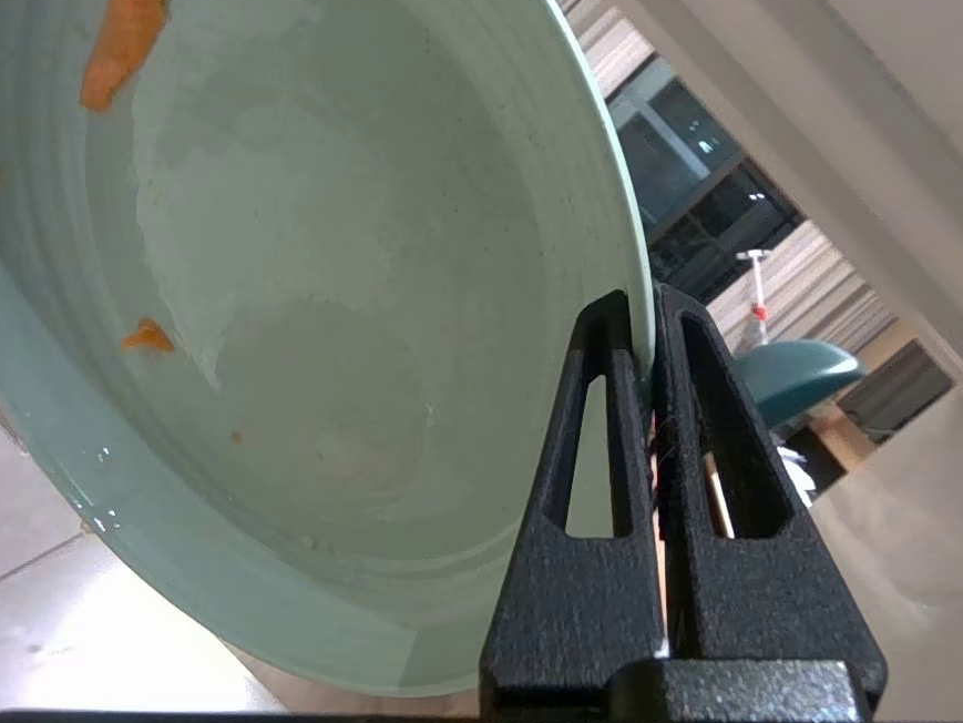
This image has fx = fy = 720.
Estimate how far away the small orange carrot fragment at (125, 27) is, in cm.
16.4
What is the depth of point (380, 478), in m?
0.207
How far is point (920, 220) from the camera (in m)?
0.420
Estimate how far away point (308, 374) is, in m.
0.205
